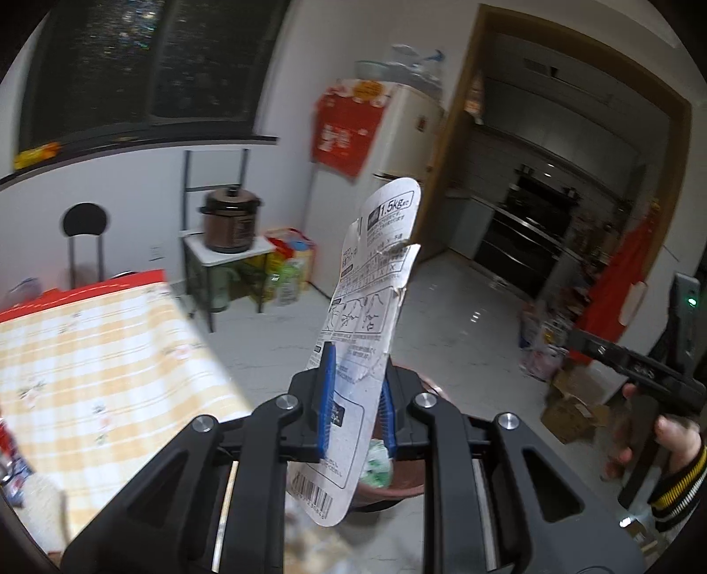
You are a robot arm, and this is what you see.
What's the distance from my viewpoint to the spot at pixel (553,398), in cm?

133.3

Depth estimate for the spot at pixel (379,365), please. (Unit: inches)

3.5

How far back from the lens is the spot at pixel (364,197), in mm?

1387

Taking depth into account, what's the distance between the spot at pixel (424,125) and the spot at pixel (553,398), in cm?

189.9

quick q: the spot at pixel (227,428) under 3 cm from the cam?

Nope

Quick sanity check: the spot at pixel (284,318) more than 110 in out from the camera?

Nope

